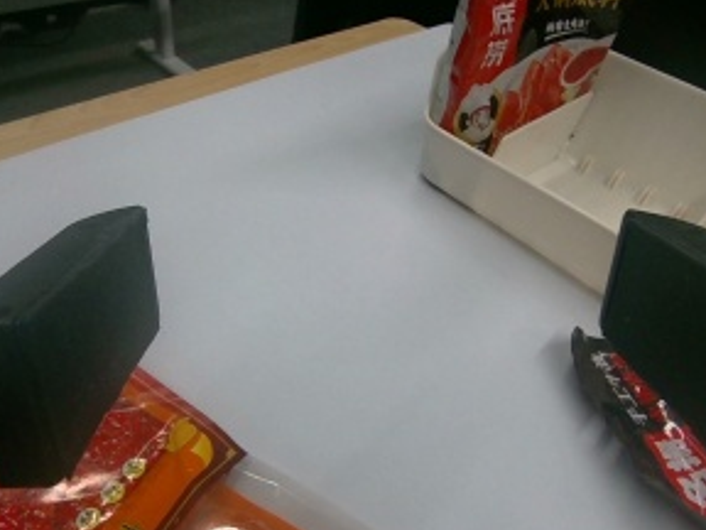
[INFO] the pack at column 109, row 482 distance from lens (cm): 20.6
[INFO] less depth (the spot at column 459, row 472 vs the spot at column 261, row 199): spot at column 459, row 472
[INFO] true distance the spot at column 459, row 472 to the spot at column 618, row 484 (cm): 7.7
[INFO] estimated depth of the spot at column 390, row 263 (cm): 33.3
